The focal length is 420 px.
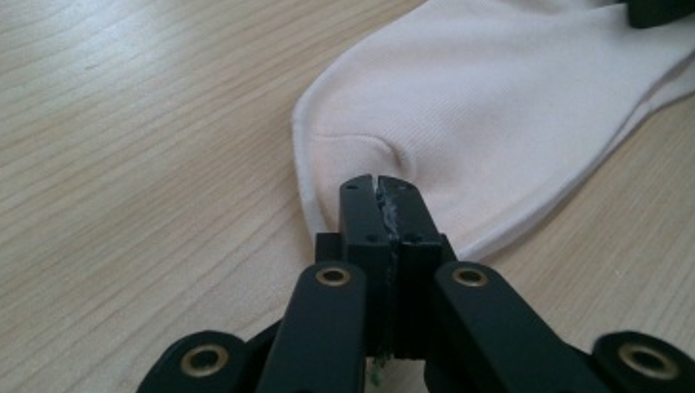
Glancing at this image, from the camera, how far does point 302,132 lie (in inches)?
4.50

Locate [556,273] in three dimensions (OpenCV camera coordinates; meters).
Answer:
(0.059, 0.022, 0.118)

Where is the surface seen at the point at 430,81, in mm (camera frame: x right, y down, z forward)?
(26, -36, 131)

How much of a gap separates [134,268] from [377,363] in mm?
64

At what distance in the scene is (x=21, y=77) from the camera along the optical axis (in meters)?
0.13

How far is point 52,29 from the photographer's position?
0.14 meters

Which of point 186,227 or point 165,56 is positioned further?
point 165,56

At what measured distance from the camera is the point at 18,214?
105 millimetres

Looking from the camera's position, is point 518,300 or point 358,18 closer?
point 518,300

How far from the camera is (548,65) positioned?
151 mm

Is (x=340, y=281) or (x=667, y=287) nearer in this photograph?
(x=340, y=281)

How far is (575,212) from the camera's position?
12.9 centimetres

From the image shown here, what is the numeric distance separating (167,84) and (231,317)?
8.2cm

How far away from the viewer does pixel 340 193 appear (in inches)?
3.67

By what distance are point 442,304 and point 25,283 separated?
0.321 feet

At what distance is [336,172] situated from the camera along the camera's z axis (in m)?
0.10

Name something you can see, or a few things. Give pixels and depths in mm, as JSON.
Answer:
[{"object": "sock", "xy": [522, 92], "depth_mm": 139}]

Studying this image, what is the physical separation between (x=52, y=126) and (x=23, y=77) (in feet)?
0.08
